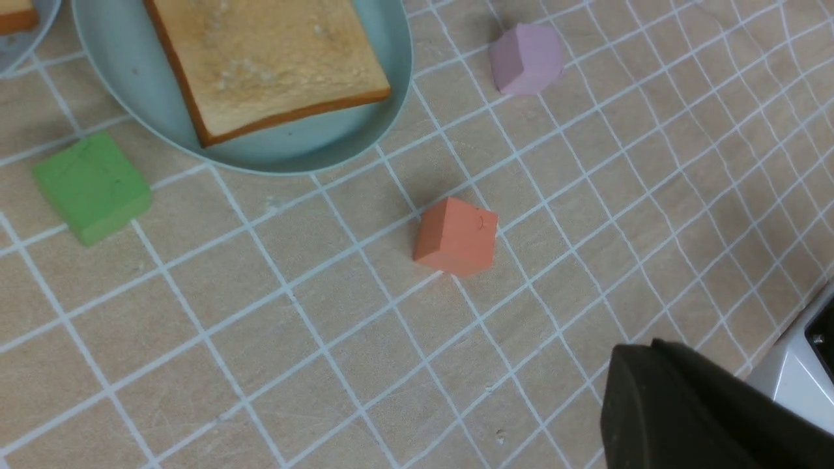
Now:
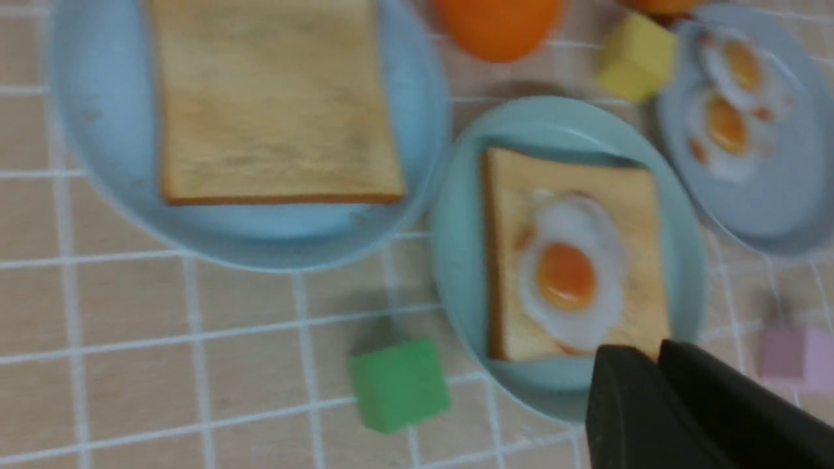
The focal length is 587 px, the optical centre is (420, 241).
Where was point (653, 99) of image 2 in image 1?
out of view
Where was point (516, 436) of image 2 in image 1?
[262, 208]
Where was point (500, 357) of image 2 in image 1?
[209, 140]
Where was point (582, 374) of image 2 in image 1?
[315, 137]
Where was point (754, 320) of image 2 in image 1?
[481, 45]
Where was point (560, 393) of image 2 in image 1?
[295, 159]
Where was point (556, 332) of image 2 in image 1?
[260, 99]
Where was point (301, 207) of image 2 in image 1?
out of view
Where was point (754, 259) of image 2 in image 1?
out of view
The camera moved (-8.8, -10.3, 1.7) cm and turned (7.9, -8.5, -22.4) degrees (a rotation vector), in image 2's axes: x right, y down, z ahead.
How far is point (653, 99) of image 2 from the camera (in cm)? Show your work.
In image 1: out of view, so can't triangulate
Estimated depth ~ 41.8 cm
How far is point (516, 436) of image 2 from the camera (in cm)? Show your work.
In image 1: (262, 208)
Lens distortion: small
Corrected for the turn = (262, 208) rotated by (-7.9, 8.5, 22.4) degrees = (359, 247)
Shift in y = 247 - 436 = -189 px
Pixels from centre = 247 - 241 = 6 px
Depth = (focal length * move down - pixels from centre * move ahead) / shift = (587 * (-10.3) - 6 * 1.7) / (-189) = (-6046.1 - 10.2) / (-189) = -6056.3 / (-189) = 32.0 cm
